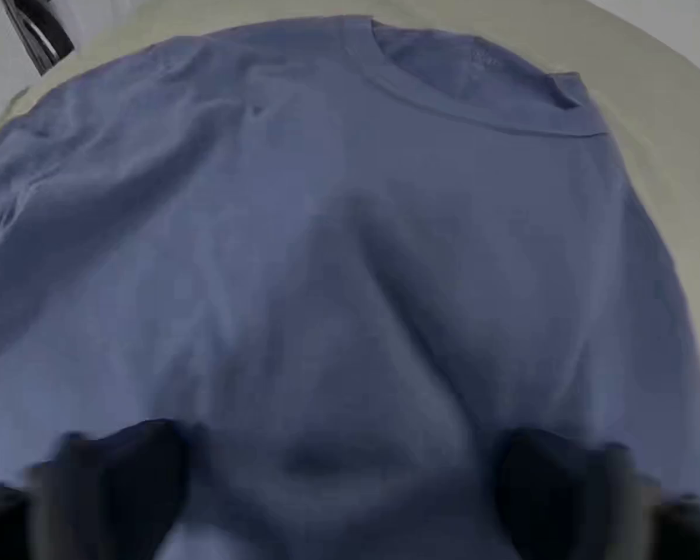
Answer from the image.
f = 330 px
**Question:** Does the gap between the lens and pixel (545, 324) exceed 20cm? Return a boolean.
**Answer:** false

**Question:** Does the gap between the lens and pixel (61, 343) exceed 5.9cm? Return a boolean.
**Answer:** true

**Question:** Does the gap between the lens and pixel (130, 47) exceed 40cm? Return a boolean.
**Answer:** false

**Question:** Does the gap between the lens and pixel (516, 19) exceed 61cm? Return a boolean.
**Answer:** false

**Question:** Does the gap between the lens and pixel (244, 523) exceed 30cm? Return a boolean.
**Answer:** false

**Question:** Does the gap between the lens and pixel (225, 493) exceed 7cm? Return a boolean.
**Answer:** true

